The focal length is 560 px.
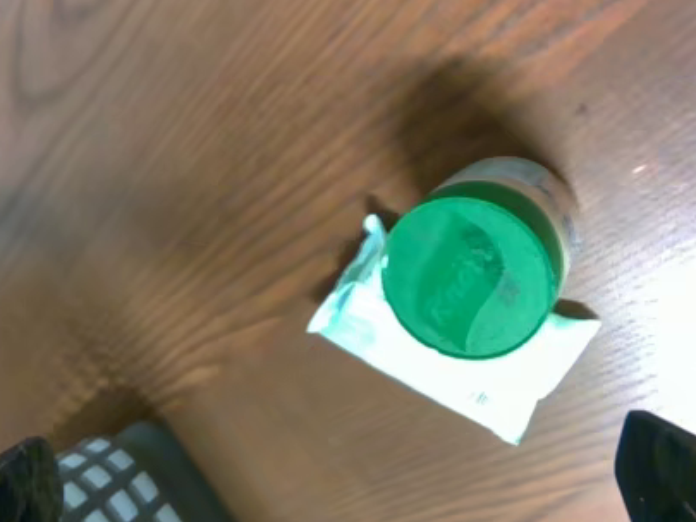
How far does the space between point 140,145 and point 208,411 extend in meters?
0.206

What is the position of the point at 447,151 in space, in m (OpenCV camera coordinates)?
(0.049, -0.054, 0.280)

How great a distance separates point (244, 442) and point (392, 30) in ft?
1.012

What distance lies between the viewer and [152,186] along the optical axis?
1.241 feet

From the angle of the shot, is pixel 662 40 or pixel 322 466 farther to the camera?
pixel 322 466

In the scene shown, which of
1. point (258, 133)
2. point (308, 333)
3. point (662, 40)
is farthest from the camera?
point (308, 333)

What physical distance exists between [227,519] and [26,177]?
1.070 ft

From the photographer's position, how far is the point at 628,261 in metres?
0.258

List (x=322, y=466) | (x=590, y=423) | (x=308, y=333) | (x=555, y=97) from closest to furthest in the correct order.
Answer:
(x=555, y=97) < (x=590, y=423) < (x=308, y=333) < (x=322, y=466)

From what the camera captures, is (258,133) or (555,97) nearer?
(555,97)

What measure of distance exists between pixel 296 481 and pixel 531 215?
0.972 ft

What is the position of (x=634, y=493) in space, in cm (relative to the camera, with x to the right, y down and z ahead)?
(4.6, 3.7, 9.0)

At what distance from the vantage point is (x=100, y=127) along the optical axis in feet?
1.259

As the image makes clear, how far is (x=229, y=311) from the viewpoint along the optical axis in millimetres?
383

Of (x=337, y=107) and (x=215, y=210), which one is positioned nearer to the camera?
(x=337, y=107)

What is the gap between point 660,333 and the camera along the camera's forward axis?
26.2 cm

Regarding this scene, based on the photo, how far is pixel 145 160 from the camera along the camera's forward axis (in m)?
0.374

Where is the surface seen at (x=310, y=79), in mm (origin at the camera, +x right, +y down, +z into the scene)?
(-21, -97, 300)

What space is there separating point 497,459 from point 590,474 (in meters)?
0.049

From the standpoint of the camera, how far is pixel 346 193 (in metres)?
0.313

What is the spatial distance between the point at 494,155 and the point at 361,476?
23.2 centimetres

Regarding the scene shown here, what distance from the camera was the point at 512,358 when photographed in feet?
0.930

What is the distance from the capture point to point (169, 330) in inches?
16.52
